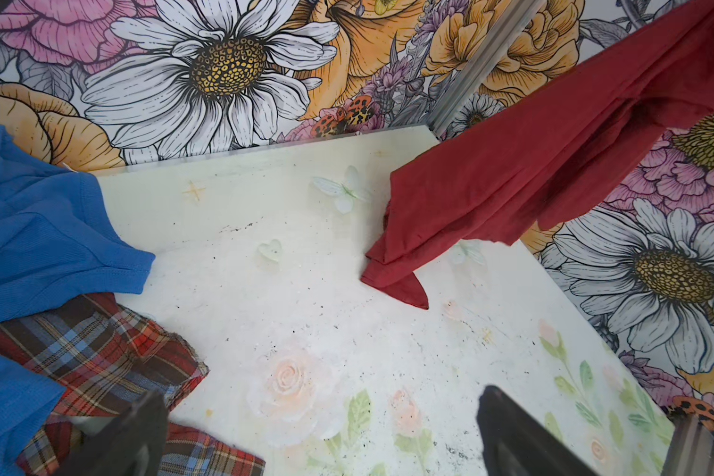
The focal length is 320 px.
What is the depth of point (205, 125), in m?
0.477
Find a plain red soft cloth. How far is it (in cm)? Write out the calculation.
Location: (544, 159)
Edges: (535, 92), (600, 201)
Apparent span = √((600 − 535)² + (201 − 92)²) = 127 px
Real span ≈ 14.6 cm
Depth = focal length × real span ÷ apparent span = 320 × 14.6 ÷ 127 = 36.8 cm
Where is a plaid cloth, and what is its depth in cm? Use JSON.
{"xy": [88, 344], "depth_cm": 29.2}
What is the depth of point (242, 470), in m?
0.299
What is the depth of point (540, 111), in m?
0.339
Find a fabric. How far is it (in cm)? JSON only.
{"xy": [1, 239], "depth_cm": 26.6}
